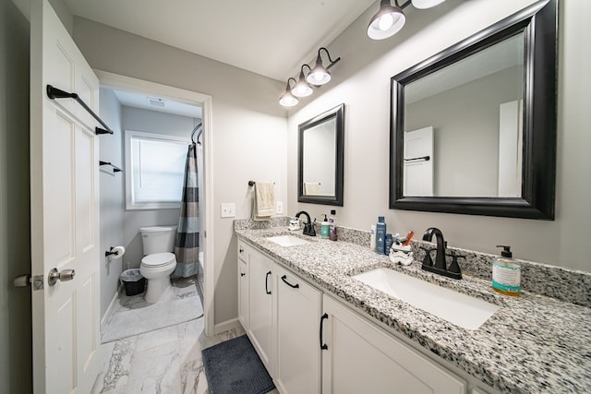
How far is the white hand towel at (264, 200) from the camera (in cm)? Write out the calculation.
Edge pixels: (265, 181), (263, 220)
Real size: about 38.0 cm
Size in the image = sqrt((265 - 263)^2 + (220 - 181)^2) = 39 px
Focal length: about 200 px
Depth = focal length * real size / size in the image = 200 * 38.0 / 39 = 194.9 cm
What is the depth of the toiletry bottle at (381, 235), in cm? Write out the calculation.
Edge pixels: (381, 215), (379, 254)
Real size: about 22.7 cm
Size in the image = sqrt((381 - 379)^2 + (254 - 215)^2) = 39 px
Depth = focal length * real size / size in the image = 200 * 22.7 / 39 = 116.4 cm
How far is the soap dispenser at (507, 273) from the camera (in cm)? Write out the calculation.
Edge pixels: (506, 245), (506, 294)
Real size: about 17.5 cm
Size in the image = 294 - 245 = 49 px
Depth = focal length * real size / size in the image = 200 * 17.5 / 49 = 71.4 cm
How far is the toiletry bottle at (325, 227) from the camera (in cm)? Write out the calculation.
Edge pixels: (325, 214), (324, 238)
Real size: about 18.7 cm
Size in the image = sqrt((325 - 324)^2 + (238 - 214)^2) = 24 px
Depth = focal length * real size / size in the image = 200 * 18.7 / 24 = 155.8 cm
